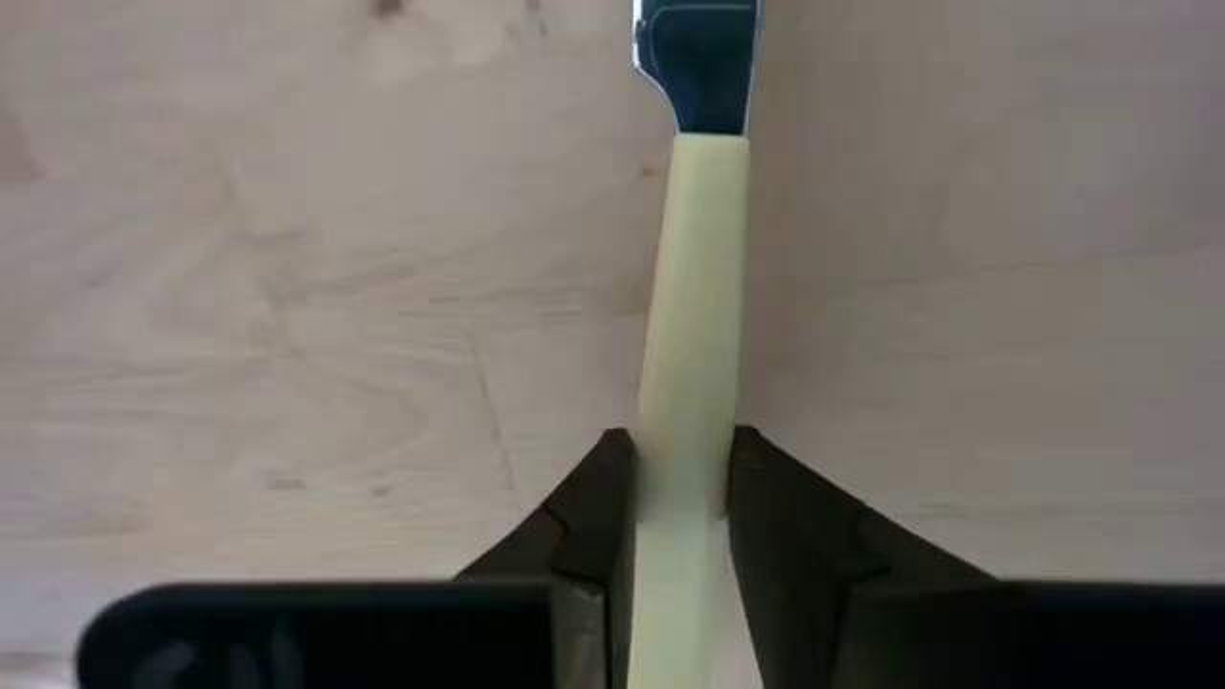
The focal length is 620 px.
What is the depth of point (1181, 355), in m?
0.090
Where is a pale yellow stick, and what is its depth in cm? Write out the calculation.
Location: (686, 395)
Endpoints: (639, 409), (731, 416)
Size in pixels = sqrt((731 - 639)^2 + (416 - 409)^2) = 92 px
Actual size ≈ 1.4 cm
Depth = focal length * actual size / size in pixels = 620 * 1.4 / 92 = 9.4 cm
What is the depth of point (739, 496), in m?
0.089
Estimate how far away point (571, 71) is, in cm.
9.6
